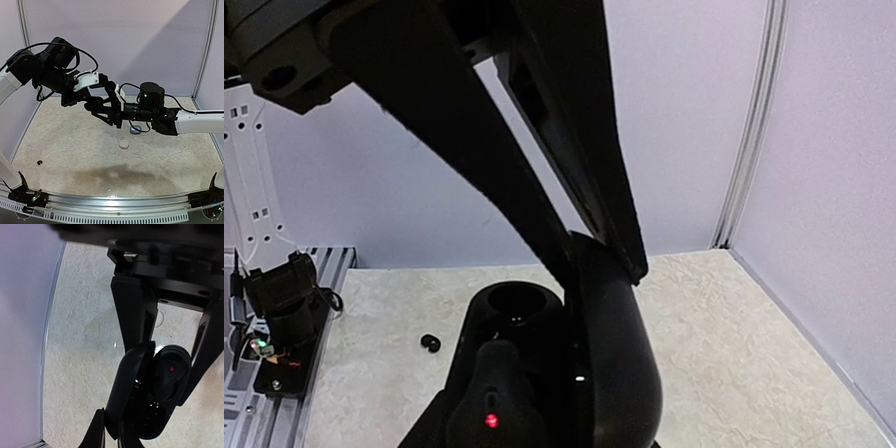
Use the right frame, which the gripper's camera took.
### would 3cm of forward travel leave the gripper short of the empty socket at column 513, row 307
no

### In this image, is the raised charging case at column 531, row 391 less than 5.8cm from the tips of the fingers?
yes

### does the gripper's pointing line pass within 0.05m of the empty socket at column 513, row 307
yes

